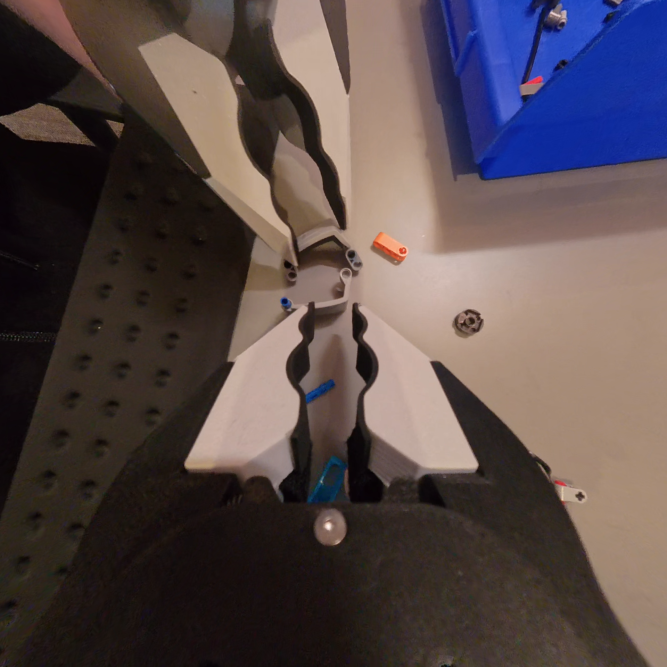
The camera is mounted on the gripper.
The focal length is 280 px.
Question: Tell me the distance from the viewpoint to pixel (91, 387). In mm, please. Leave out the unit.
Answer: 159

Question: how far away is pixel (436, 67) from the camera in this shot
In mm, please. Leave out the unit.
Answer: 205

Question: Estimate how far from the lens pixel (131, 410) is. In mm, please. Leave out the unit.
Answer: 157

Question: Need depth of pixel (423, 34) from the camera. In mm, please. Leave out the unit.
Answer: 209

Question: When you look at this photo, can you tell me which of the two, pixel (144, 139) or pixel (640, 66), is positioned farther away from the camera that took it?
Answer: pixel (144, 139)

Question: Give me the range from the camera to pixel (642, 381). In mm, please. Leave out the unit.
Answer: 172

Question: Distance from pixel (91, 387) to pixel (642, 381) (mm)? Leave out the unit.
Answer: 327

